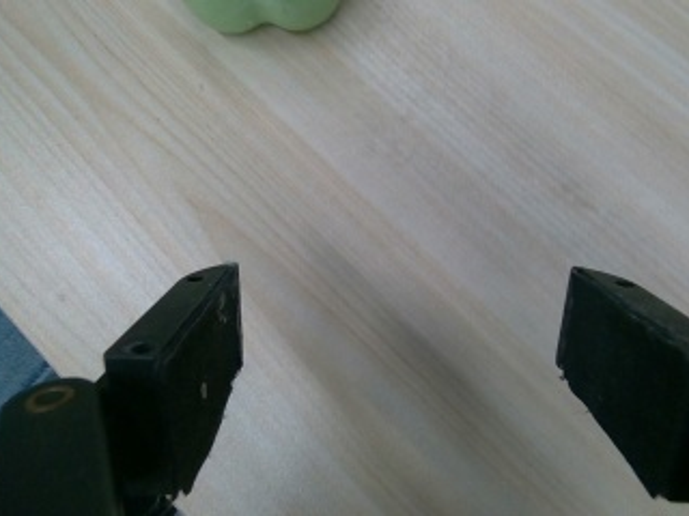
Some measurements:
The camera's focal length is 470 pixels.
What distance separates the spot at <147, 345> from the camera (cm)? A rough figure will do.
7 centimetres
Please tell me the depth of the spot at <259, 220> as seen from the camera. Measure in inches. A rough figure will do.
6 inches
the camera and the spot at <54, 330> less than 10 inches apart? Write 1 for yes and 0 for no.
1
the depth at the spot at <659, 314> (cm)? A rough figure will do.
7 centimetres
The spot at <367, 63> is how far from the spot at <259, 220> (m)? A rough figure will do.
0.06 metres
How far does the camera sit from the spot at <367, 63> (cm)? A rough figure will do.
15 centimetres
